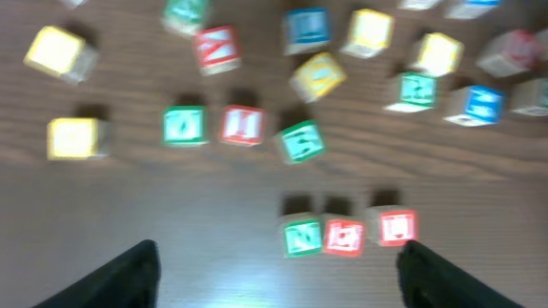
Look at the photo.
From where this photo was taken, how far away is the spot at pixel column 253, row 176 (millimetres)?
291 mm
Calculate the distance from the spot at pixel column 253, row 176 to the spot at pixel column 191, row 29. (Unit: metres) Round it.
0.14 m
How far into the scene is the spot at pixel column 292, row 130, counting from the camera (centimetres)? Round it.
27 cm
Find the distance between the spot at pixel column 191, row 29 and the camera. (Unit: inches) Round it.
11 in
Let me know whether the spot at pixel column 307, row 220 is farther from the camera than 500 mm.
no
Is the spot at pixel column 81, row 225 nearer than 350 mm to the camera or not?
yes
